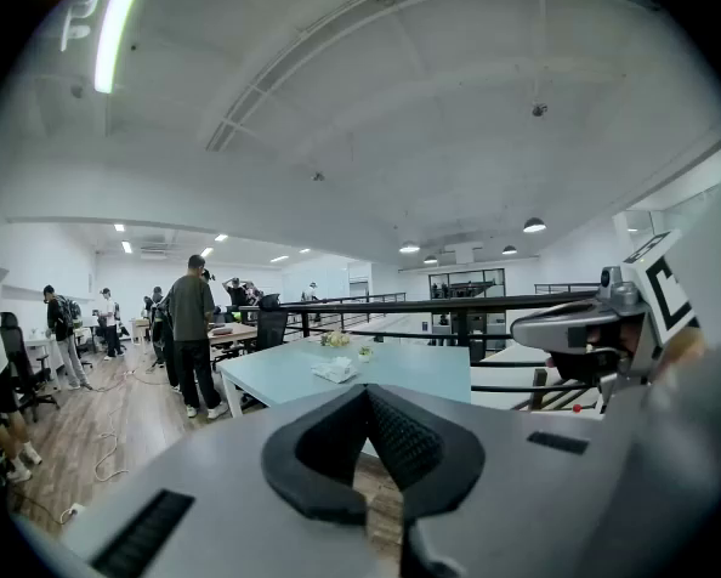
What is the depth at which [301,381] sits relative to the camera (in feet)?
2.149

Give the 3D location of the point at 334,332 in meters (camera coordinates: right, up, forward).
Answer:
(-0.174, -0.288, 1.196)

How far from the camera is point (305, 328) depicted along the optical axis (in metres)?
1.745

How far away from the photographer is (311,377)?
69.7cm

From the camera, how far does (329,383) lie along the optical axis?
63.8cm

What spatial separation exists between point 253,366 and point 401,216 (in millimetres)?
5083

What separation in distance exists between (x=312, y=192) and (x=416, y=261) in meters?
4.196

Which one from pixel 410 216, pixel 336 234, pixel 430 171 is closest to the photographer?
pixel 430 171

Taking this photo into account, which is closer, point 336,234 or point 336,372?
point 336,372

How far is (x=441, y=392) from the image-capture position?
511 millimetres

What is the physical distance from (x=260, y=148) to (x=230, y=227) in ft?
4.623

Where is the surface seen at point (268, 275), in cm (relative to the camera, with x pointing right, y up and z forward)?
(-314.4, 48.6, 591.0)

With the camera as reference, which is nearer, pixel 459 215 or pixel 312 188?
pixel 312 188

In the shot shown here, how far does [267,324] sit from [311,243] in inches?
91.98

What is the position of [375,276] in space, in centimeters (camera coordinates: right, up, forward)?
(49.2, 41.4, 590.4)

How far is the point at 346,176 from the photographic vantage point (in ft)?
11.164

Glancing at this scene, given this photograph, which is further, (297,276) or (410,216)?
(297,276)

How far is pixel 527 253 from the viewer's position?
4.742 m

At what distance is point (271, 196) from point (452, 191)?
3.811m

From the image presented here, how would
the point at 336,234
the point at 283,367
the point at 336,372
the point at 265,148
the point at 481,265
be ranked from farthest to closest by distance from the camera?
the point at 481,265 > the point at 336,234 > the point at 265,148 > the point at 283,367 > the point at 336,372

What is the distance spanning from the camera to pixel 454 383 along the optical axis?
56.1 cm

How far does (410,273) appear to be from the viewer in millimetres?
6278

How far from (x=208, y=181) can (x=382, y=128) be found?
2701mm
